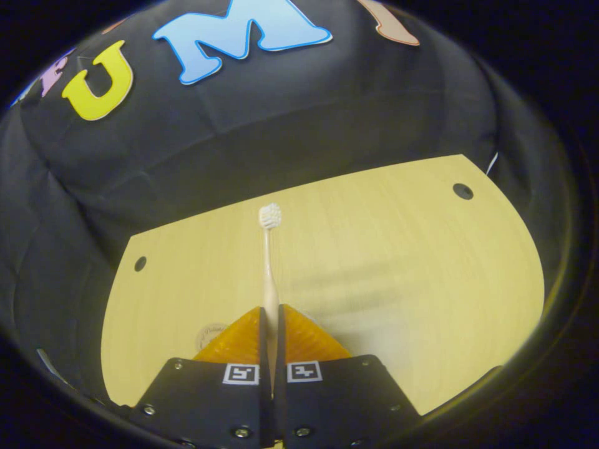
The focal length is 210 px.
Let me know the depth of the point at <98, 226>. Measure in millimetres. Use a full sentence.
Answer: In camera coordinates, the point at <98, 226> has a depth of 554 millimetres.
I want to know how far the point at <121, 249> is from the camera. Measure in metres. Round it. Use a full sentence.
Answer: From where the picture was taken, the point at <121, 249> is about 0.69 metres away.
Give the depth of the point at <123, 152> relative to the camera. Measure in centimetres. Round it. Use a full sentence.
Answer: The point at <123, 152> appears at a camera distance of 36 centimetres.
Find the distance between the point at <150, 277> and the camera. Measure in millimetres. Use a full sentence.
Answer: The range from the camera to the point at <150, 277> is 378 millimetres.
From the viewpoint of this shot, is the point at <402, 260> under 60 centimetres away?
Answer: Yes
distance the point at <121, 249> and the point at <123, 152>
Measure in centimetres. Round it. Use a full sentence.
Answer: distance from the point at <121, 249> to the point at <123, 152> is roughly 63 centimetres
